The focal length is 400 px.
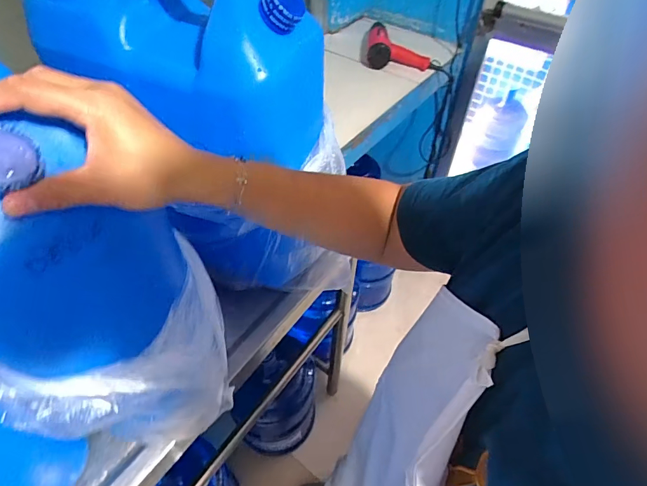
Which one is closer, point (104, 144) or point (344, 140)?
point (104, 144)

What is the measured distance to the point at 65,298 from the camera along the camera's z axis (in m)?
0.29

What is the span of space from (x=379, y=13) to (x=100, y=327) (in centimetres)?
143.7

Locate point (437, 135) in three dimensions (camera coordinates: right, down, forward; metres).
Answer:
(0.442, -0.415, 1.553)

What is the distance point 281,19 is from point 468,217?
0.25m

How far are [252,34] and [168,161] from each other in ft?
0.57

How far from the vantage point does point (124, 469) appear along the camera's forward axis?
0.48 m

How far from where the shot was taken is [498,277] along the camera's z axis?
0.26 m

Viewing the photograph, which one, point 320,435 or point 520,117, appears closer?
point 320,435

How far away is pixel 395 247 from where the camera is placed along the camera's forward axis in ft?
1.36

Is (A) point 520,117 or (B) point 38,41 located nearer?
(B) point 38,41

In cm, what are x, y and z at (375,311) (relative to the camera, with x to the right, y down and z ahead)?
(20.8, 27.4, 160.4)

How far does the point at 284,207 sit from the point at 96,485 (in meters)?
0.42

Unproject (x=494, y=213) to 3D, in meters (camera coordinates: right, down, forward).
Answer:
(0.123, -0.021, 0.288)

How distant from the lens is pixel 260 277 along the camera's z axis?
608 mm

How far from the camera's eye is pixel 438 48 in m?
1.38

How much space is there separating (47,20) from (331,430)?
145.8cm

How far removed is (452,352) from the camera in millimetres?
265

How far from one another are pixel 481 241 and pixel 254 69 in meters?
0.26

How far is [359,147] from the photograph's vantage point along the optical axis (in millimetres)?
1046

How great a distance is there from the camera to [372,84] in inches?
47.73

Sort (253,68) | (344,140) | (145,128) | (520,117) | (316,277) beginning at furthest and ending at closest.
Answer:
(520,117) → (344,140) → (316,277) → (253,68) → (145,128)

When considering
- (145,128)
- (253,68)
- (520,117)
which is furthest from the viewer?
(520,117)
